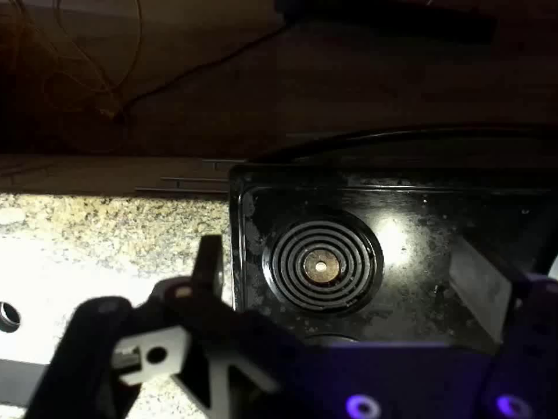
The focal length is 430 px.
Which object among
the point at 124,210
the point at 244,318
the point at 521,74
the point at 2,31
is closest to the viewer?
the point at 244,318

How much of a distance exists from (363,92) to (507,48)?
1.148ft

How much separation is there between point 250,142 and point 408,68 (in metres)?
0.46

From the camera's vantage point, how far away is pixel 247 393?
0.10 metres

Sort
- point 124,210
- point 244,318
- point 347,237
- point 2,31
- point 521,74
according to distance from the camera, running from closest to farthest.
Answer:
point 244,318, point 347,237, point 124,210, point 521,74, point 2,31

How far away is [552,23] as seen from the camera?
1036mm

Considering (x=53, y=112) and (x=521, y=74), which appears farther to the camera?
(x=53, y=112)

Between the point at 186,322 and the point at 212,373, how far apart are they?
1.4 cm

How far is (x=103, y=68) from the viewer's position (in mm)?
1282

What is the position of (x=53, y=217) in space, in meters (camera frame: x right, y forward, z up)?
(-0.387, 0.715, -0.014)

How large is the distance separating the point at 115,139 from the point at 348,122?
0.72m

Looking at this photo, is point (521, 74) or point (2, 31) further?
point (2, 31)

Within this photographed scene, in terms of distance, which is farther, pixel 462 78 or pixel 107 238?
pixel 462 78

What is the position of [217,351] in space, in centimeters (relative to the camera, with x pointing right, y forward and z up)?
(-1.3, 9.1, -3.1)

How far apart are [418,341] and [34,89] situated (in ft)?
4.41

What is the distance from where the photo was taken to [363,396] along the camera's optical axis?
72mm

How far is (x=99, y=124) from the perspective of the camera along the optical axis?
1323 mm

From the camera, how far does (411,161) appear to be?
58.5cm

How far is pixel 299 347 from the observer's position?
0.09 m

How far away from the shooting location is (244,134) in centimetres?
123.8

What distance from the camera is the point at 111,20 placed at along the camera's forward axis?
1244mm

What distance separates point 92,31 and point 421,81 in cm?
96.1

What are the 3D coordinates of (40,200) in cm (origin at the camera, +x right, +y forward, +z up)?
(-40.6, 71.0, 1.5)
